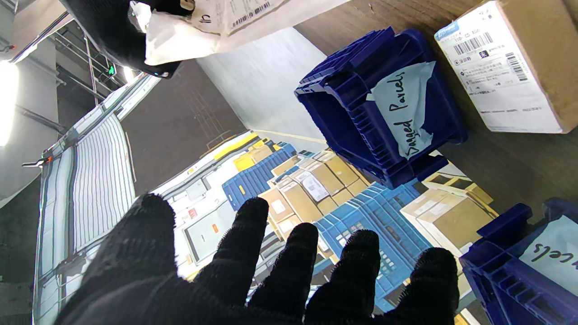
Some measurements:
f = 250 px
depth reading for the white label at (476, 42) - 22.3 cm
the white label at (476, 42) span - 12.5 cm
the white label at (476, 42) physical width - 6.5 cm
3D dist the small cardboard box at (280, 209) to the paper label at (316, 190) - 9.8 cm
